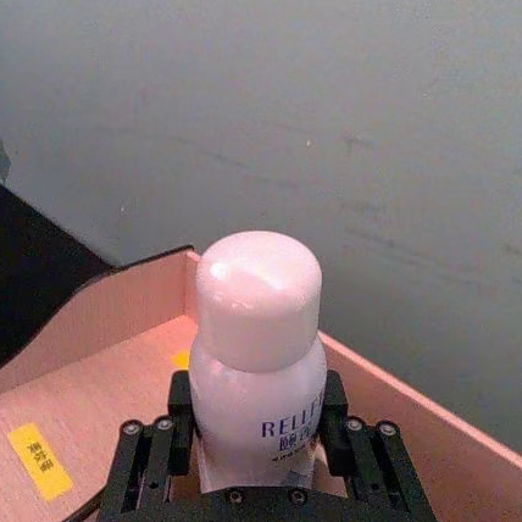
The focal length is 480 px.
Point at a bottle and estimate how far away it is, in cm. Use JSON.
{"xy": [256, 367], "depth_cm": 12.0}
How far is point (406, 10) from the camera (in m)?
0.260
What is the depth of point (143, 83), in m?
0.448
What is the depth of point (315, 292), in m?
0.117
